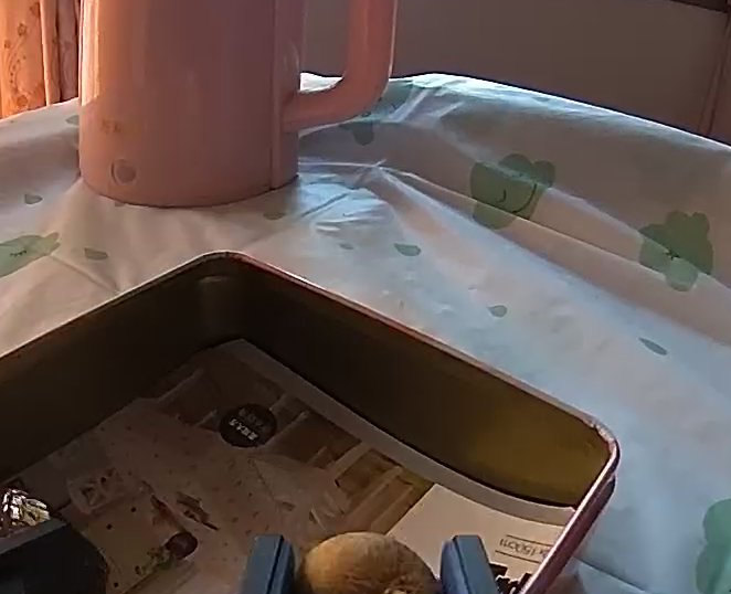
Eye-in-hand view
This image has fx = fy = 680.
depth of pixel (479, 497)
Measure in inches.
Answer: It's 7.6 inches away.
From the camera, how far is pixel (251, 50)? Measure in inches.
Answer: Depth: 13.7 inches.
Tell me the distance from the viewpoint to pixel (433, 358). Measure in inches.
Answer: Around 7.5 inches.
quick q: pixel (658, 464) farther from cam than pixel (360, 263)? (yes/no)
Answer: No
